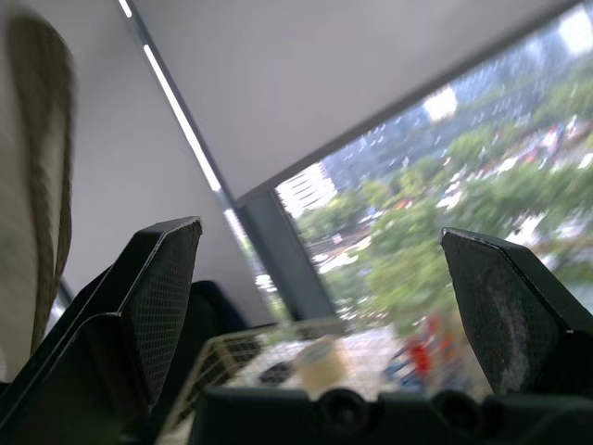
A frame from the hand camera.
Can you tell if the spot at (506, 276) is closer to the camera than the spot at (281, 194)? Reply YES or NO.

YES.

Estimate the camera's range to the spot at (374, 31). Use millimetres.

702

Relative to the spot at (116, 286), how far back does the spot at (271, 208) sit? Use millimetres.

925

For this image, determine the depth of the spot at (207, 133). Use millimetres.

1006

Is distance camera to the spot at (239, 53) smaller than 600 mm? Reply YES or NO.

NO.

What is the Euclidean distance between the spot at (207, 133) and the spot at (116, 286)? Use millimetres.

995

Tell me the distance between the spot at (281, 194) and the spot at (271, 208). Use millimetres.

75

